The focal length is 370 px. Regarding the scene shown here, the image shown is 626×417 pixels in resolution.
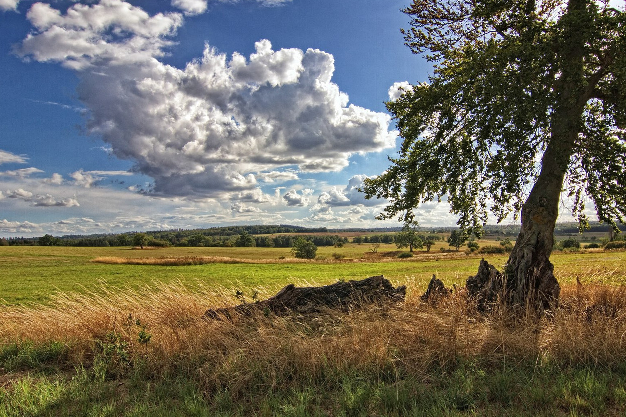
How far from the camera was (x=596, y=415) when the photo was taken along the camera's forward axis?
417 cm

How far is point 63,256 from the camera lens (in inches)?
2835

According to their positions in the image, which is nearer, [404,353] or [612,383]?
[612,383]

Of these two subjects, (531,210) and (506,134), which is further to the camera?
(531,210)

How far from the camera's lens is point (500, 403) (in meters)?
4.80

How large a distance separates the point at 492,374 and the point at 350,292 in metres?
4.62

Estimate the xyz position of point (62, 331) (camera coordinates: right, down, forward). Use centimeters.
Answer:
(-598, 296, 945)

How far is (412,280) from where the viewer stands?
1653 centimetres

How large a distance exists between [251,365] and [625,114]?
9470mm

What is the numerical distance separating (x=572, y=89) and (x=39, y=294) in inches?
1259

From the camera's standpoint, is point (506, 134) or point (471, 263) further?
point (471, 263)

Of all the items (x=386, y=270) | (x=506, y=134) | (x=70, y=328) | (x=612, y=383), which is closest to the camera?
(x=612, y=383)

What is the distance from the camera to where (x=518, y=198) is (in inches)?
423

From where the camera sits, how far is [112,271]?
48024mm

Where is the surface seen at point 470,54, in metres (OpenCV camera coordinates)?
(4.10, -4.00, 9.26)

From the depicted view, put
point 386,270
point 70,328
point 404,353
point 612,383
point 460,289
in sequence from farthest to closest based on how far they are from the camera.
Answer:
point 386,270
point 460,289
point 70,328
point 404,353
point 612,383

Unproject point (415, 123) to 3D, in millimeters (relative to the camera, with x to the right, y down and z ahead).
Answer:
(3110, -2540, 10849)

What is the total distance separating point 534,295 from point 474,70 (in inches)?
229

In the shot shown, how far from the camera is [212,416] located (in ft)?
16.9

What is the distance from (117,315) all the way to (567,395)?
9800mm

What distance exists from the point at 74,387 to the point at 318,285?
6.98 m

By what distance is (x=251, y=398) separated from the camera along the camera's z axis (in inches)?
224

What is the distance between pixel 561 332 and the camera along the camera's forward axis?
6.64 m
